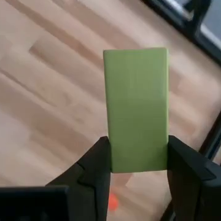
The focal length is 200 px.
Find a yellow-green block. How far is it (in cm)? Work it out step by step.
Pixel: (136, 105)
Edge pixels: (135, 49), (140, 171)
Size in pixels = √((140 − 135)² + (171 − 49)²) = 122 px
Physical size ≈ 5.9 cm
Distance = focal length × physical size ÷ size in pixels = 200 × 5.9 ÷ 122 = 9.7 cm
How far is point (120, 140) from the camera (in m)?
0.097
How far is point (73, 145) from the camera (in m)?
0.313
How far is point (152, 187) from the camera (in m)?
0.344
